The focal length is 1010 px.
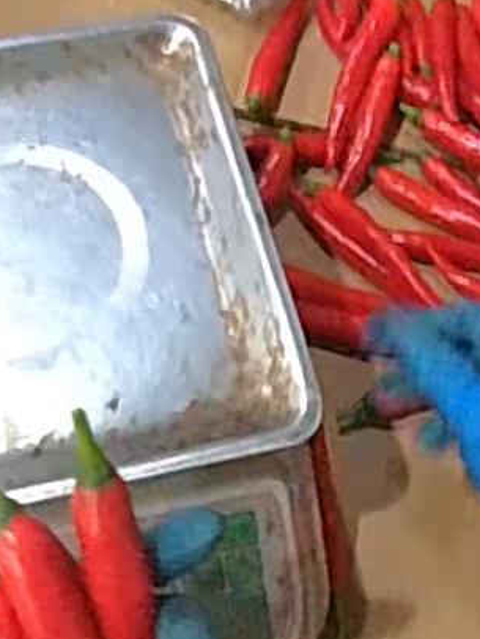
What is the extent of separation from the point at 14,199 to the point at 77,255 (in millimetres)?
44

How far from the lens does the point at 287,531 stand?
0.457 meters

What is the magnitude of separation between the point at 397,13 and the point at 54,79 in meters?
0.244

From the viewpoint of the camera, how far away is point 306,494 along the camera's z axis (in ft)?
1.524

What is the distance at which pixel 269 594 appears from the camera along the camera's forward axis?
1.505 ft

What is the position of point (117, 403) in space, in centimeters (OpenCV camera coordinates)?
(-5.2, 3.5, 43.6)

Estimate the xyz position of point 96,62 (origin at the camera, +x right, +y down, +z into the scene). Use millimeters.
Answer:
(-75, -134, 517)

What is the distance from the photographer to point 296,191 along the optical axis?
0.609 metres

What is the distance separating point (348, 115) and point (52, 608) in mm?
389

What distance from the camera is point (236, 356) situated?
0.451 m

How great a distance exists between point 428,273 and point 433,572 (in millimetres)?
161

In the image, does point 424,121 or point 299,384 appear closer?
point 299,384

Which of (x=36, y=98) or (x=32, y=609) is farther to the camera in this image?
(x=36, y=98)

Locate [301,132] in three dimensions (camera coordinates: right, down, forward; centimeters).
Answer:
(3.8, -11.4, 61.2)

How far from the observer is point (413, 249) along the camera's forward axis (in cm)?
58.8

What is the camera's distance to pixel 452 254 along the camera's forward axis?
1.918ft

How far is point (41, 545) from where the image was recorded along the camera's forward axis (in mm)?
309

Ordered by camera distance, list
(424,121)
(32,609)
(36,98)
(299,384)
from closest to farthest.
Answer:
(32,609)
(299,384)
(36,98)
(424,121)

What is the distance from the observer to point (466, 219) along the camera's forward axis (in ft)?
1.952

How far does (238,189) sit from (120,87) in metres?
0.094

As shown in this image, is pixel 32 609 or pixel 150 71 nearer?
pixel 32 609

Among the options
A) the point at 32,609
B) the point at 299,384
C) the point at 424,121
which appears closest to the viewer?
the point at 32,609

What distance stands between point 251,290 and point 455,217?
187mm
